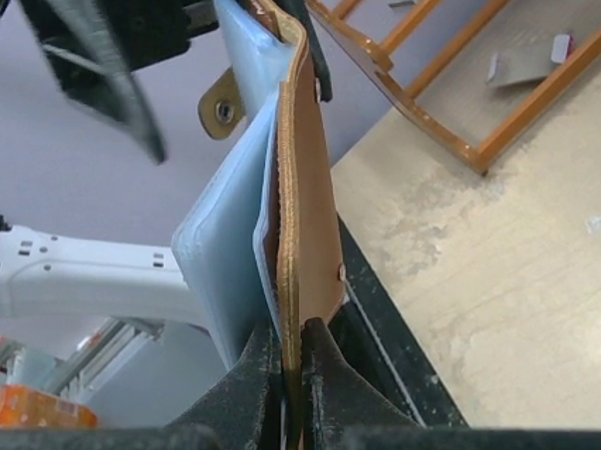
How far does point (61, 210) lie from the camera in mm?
726

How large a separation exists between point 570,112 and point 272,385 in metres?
0.52

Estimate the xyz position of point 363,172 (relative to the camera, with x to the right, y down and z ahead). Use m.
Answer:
(0.078, -0.064, 0.703)

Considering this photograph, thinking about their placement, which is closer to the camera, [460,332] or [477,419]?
[477,419]

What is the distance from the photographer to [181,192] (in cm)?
76.6

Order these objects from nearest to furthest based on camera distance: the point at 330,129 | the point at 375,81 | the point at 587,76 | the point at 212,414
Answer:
the point at 212,414 → the point at 587,76 → the point at 375,81 → the point at 330,129

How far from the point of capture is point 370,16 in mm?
564

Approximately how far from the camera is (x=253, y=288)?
0.428ft

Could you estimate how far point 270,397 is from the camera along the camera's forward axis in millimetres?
90

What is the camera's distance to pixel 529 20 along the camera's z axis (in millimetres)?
619

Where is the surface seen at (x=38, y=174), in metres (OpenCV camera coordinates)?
(-0.326, -0.063, 0.691)

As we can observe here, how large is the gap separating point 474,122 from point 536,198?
135 millimetres

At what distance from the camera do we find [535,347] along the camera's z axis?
43.1 centimetres

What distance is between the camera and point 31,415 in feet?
2.41

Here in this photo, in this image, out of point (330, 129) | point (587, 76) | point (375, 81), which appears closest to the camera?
point (587, 76)

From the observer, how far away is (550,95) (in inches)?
20.99

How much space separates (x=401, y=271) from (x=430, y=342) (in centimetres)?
9.3

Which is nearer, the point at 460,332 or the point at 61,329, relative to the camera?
the point at 460,332

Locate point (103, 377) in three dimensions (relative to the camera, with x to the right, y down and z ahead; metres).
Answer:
(-0.326, 0.252, 0.895)

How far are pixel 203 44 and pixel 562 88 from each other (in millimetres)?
393

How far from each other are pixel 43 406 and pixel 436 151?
63.0cm

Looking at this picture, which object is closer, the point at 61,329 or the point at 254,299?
the point at 254,299

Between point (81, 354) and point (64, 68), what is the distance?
916mm
